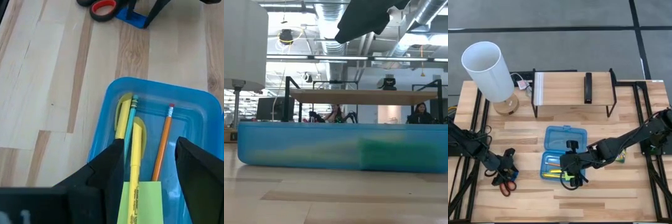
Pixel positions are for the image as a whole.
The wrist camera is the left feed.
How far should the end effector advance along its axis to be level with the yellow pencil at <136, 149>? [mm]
114 millimetres
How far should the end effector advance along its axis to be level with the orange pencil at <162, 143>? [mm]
130 millimetres
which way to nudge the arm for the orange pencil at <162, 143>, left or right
right
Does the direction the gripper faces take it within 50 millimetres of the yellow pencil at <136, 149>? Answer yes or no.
no
